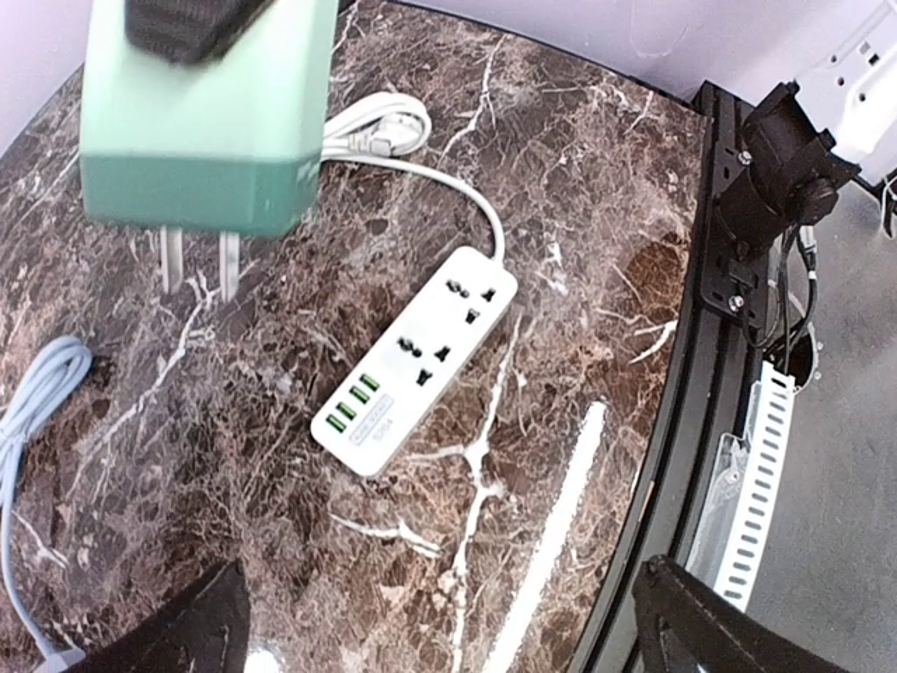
What left-right and up-down translation of the end effector aligns it with the green plug at column 210, row 121, leaving depth alone in cm?
left by 3.4 centimeters / up by 9.1 centimeters
Which way to the white power strip at column 418, row 356 from the tool tip, left or right?
left
how far forward along the approach axis is the white power strip at column 418, row 356 relative to the finger tips
(Unit: cm)
19.6 centimeters
The green plug at column 210, row 121 — depth in cm?
5.9 centimeters
